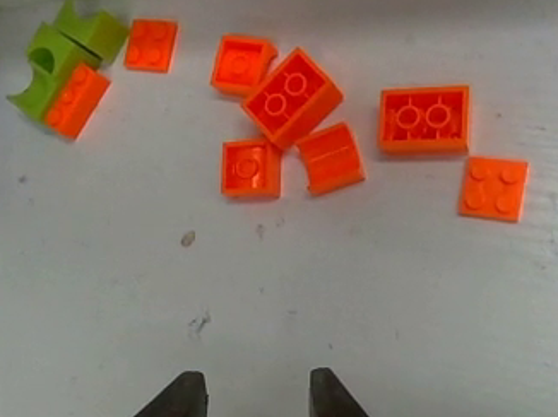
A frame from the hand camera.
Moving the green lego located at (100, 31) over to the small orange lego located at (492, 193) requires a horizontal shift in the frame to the right.
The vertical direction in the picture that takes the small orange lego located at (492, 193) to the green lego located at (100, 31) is up.
